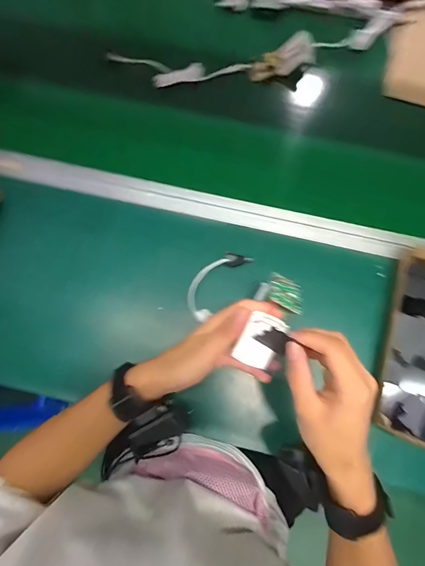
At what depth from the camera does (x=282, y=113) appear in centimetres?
90.2

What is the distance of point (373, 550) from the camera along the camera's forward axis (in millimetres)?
286

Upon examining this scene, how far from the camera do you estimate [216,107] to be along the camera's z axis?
2.752 ft

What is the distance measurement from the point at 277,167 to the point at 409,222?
1.339 ft

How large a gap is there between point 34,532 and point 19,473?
0.225ft

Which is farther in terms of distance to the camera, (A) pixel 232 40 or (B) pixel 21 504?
(A) pixel 232 40

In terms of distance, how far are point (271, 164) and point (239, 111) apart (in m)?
0.186

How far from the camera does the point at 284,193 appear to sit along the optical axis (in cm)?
103.0

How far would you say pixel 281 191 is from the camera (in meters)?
1.028

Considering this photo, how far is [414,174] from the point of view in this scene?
2.768 ft

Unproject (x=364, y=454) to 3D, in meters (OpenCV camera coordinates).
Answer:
(0.132, 0.149, 0.272)

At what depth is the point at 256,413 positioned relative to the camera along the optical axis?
42.0 centimetres

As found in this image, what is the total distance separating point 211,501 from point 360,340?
314mm

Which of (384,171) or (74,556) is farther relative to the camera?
(384,171)

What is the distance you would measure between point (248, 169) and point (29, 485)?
910 mm

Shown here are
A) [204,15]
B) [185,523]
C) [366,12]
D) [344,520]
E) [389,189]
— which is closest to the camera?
[344,520]

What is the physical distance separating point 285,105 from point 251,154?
158 millimetres

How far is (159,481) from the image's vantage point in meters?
0.441

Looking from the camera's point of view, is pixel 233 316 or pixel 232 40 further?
pixel 232 40

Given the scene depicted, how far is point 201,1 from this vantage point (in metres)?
0.682

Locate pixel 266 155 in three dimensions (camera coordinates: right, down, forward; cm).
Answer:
(16.6, -39.2, 96.3)

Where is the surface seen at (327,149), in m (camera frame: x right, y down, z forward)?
(0.347, -0.404, 0.949)

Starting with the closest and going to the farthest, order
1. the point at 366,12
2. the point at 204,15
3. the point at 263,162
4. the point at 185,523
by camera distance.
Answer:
the point at 185,523
the point at 366,12
the point at 204,15
the point at 263,162
